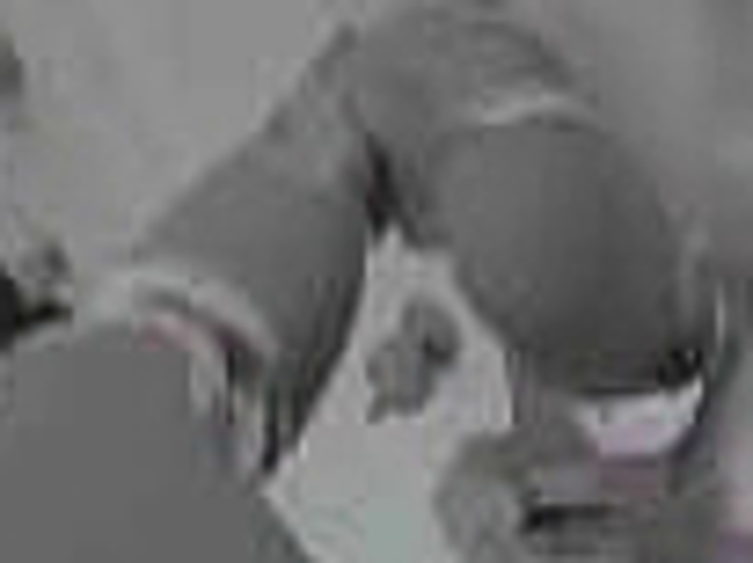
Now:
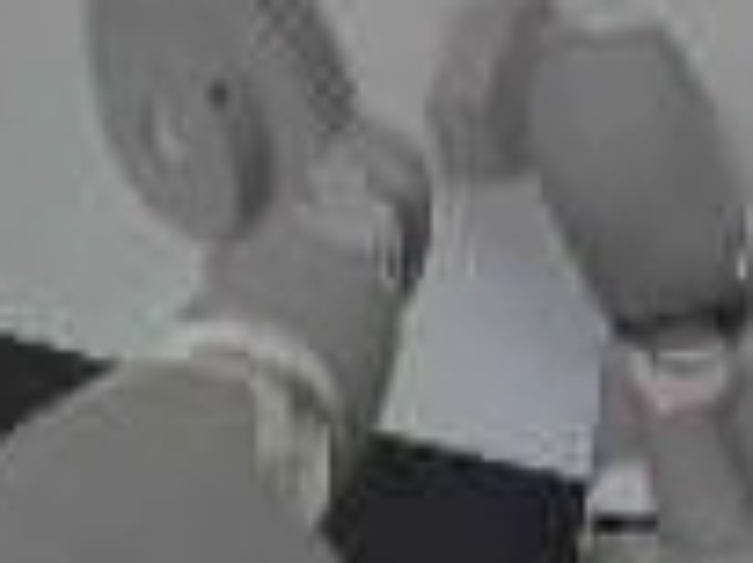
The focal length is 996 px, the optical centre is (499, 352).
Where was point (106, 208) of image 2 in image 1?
[417, 540]
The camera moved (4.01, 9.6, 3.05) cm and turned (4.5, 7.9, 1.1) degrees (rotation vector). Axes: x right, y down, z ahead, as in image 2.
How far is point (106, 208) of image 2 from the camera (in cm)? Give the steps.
Match in image 1: (417, 540)
Lens distortion: too large to triangulate
Depth by eye ~ 24.4 cm
